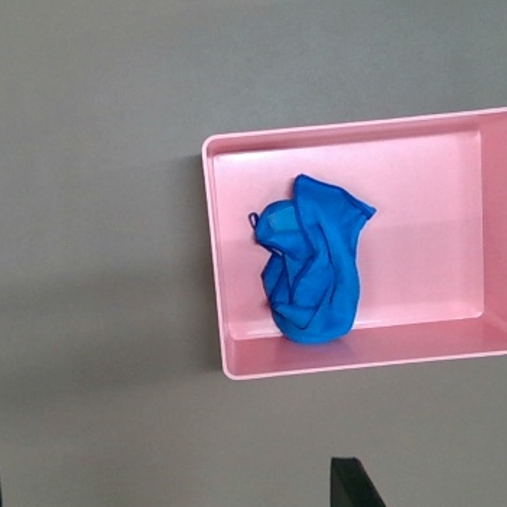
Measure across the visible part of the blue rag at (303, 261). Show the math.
True span ≈ 18.0 cm
Endpoints: (289, 339), (318, 181)
Span in pixels = √((318 − 289)² + (339 − 181)²) = 161 px
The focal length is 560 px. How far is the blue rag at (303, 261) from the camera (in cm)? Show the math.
Distance = focal length × true span ÷ span in pixels = 560 × 18.0 ÷ 161 = 62.6 cm
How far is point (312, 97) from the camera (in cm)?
61.0
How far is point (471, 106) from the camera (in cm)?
61.0
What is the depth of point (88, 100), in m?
0.613
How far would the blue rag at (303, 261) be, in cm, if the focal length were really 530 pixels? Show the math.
Distance = focal length × true span ÷ span in pixels = 530 × 18.0 ÷ 161 = 59.3 cm
